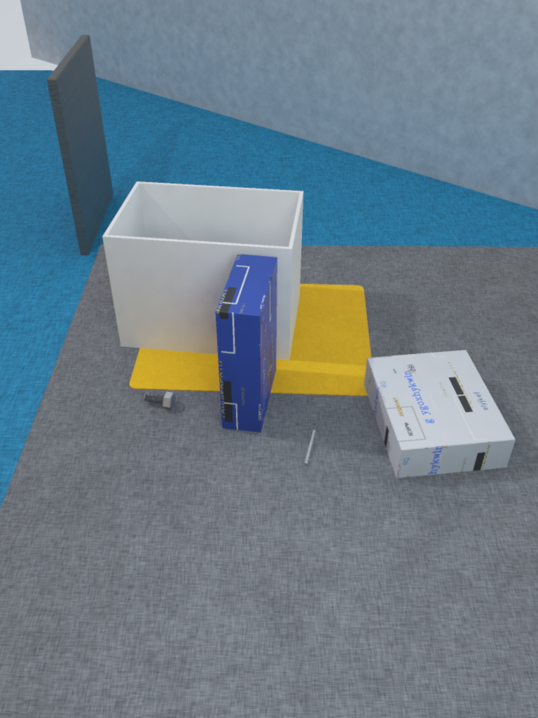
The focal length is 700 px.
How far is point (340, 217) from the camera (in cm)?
349.7
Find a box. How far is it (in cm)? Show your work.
Location: (247, 341)
Edge pixels: (245, 430), (247, 254)
Size in pixels = √((247 - 245)² + (430 - 254)²) = 176 px
True size ≈ 26.6 cm
Depth = focal length · true size / size in pixels = 700 · 26.6 / 176 = 105.8 cm
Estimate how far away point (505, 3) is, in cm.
317.4
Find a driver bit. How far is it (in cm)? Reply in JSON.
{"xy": [309, 447], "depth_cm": 104.8}
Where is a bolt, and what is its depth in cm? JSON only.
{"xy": [161, 399], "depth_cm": 111.3}
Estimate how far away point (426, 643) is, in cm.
81.5
